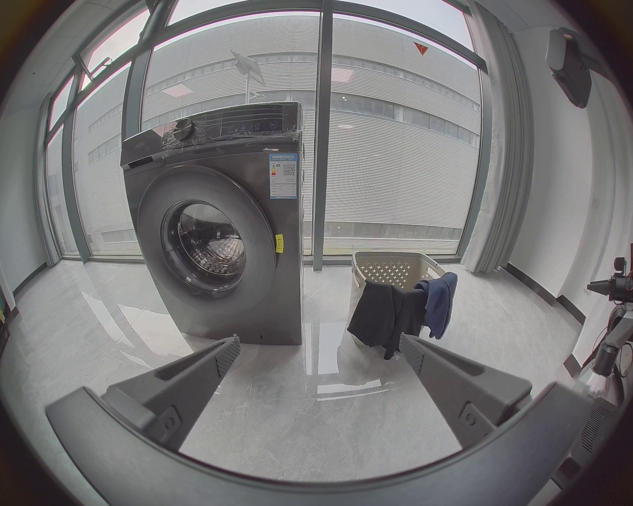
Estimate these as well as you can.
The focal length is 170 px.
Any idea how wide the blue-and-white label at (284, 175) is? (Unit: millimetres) 66 mm
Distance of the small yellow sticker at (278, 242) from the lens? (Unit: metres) 0.461 m
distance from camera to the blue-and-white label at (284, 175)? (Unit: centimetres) 38.4 cm
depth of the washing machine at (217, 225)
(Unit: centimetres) 47.6 cm
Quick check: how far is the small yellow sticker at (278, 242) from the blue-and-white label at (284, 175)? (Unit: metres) 0.178 m
